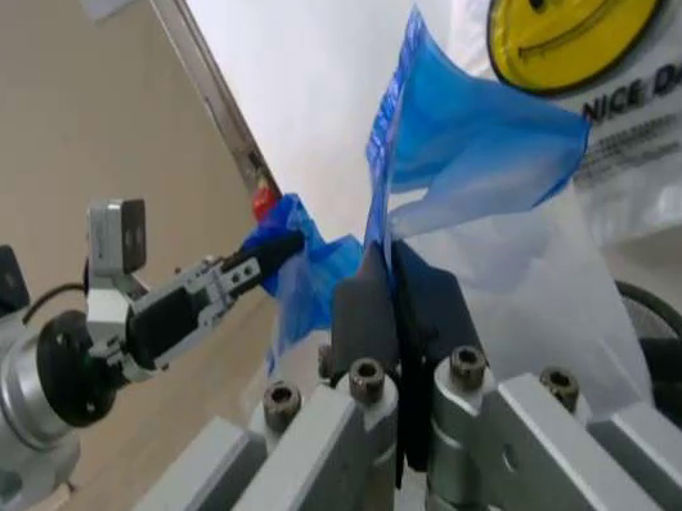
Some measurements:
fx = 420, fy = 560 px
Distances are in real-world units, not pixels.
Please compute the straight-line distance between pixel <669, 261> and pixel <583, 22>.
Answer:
23.9 centimetres.
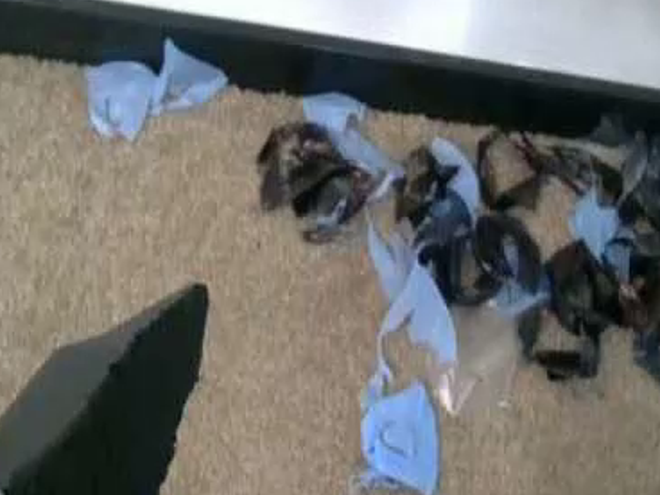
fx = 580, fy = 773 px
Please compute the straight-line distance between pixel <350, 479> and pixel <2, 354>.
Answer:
24.1 centimetres.
